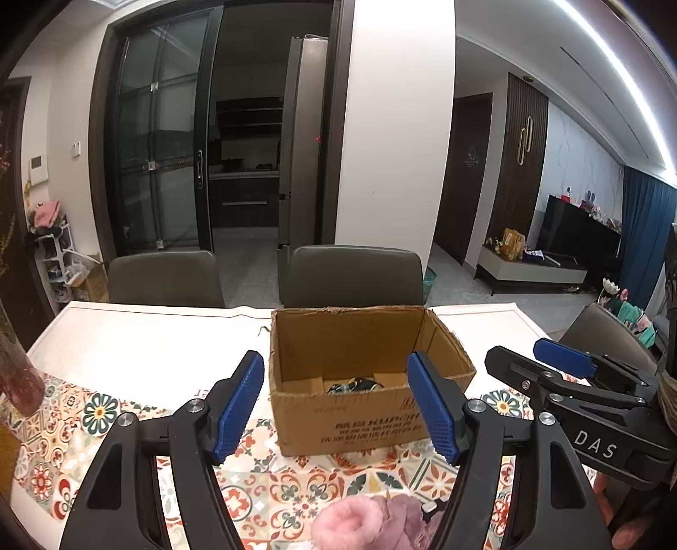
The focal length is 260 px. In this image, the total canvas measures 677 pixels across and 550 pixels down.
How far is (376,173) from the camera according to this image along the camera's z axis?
1.244m

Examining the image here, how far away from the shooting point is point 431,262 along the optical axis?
9.268 ft

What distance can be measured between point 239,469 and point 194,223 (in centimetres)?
144.9

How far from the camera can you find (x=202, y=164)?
1164mm

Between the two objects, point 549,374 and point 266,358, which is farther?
point 266,358

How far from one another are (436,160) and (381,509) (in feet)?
4.838

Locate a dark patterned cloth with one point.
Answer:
(356,385)

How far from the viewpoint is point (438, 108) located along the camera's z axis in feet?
3.513

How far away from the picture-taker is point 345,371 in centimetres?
41.8

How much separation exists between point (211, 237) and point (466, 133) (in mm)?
3002

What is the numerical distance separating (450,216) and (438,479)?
332.4cm

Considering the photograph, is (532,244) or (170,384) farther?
(532,244)

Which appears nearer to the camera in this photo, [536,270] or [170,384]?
[170,384]

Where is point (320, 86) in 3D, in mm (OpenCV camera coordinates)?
(-86, -1109, 1123)

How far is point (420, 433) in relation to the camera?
0.308m

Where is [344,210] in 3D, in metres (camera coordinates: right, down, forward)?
(0.046, -0.406, 1.334)

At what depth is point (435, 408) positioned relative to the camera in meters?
0.078

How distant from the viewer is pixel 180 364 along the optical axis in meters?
0.415

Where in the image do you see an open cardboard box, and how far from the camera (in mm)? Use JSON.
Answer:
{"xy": [360, 423], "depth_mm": 263}
